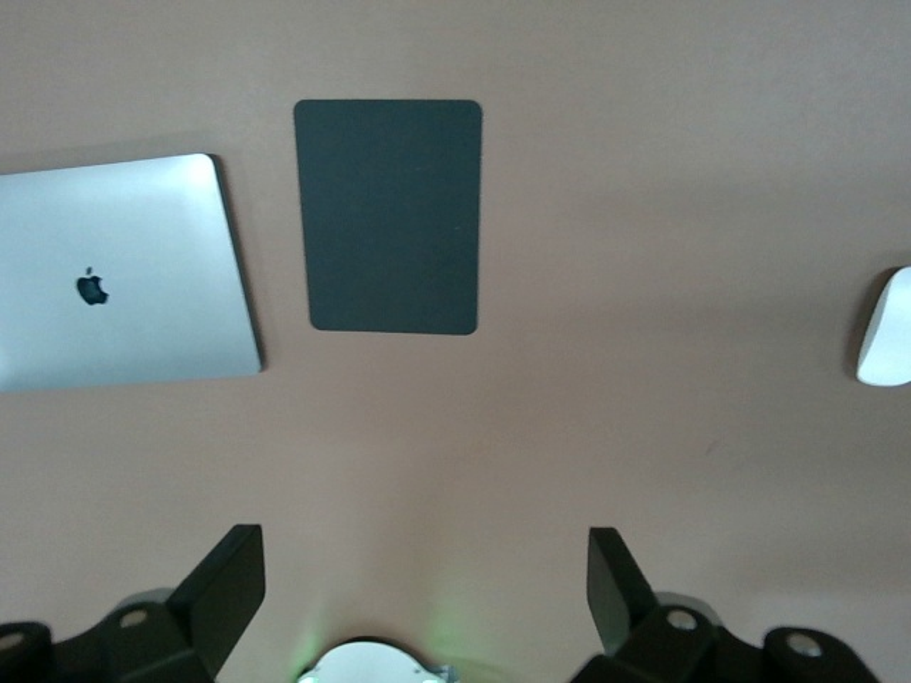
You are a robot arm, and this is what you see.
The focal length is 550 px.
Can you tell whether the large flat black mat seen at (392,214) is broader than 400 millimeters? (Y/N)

N

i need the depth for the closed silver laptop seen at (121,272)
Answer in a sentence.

Relative to the camera, the closed silver laptop seen at (121,272) sits at a depth of 525 millimeters.

